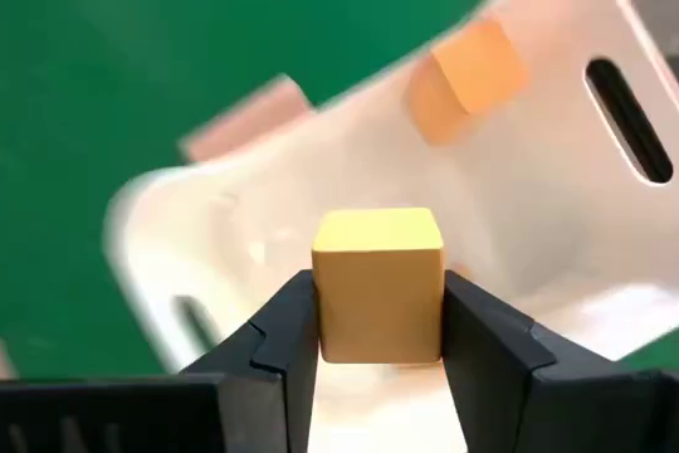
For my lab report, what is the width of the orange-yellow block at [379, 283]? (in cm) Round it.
3 cm, roughly.
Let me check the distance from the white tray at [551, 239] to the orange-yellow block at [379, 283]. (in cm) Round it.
Roughly 17 cm.
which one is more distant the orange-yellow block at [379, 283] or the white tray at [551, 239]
The white tray lies farther out.
